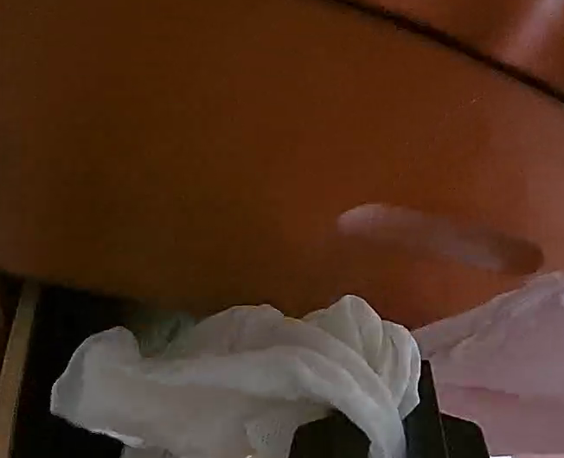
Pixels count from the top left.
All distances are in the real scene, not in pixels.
Say how far the point at (99, 130) is from the point at (451, 333). A rough figure will do.
Answer:
The point at (451, 333) lies at a distance from the point at (99, 130) of about 5 in.
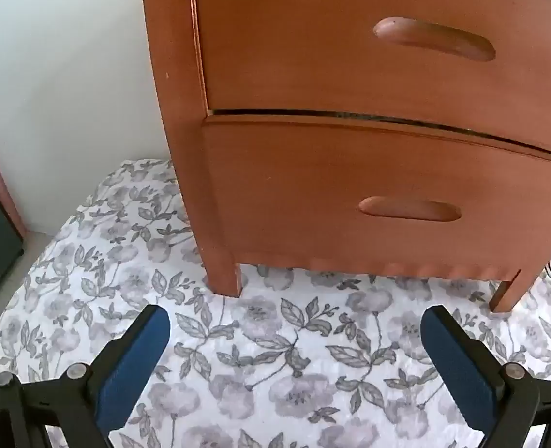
Say how far the point at (65, 92) is from the point at (441, 80). A rough figure will do.
Answer:
The point at (441, 80) lies at a distance from the point at (65, 92) of about 36 in.
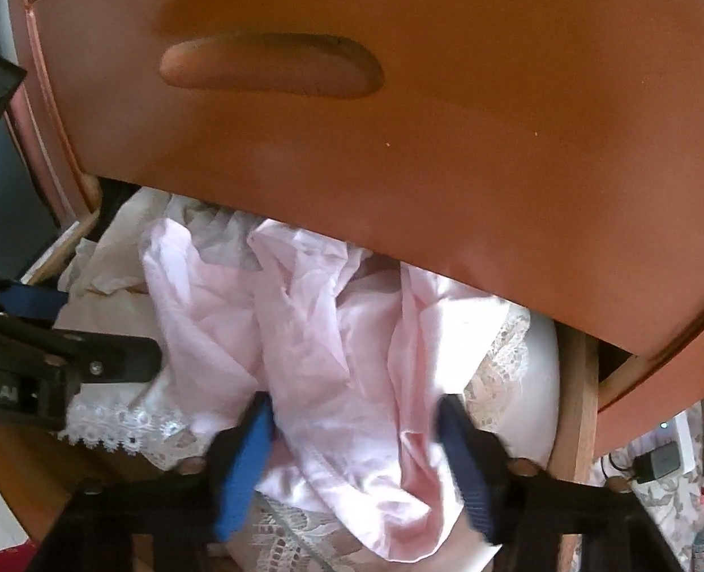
Say how far the point at (381, 127) is from the point at (604, 117). A rough figure will do.
Answer:
The point at (604, 117) lies at a distance from the point at (381, 127) of about 3 in.
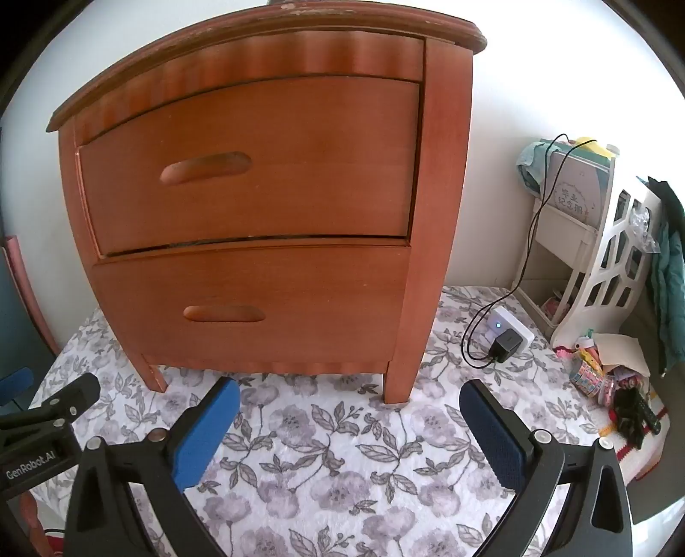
Say how far the point at (267, 252) is from the point at (555, 317). A rough figure will do.
Answer:
The point at (555, 317) lies at a distance from the point at (267, 252) of about 30 in.
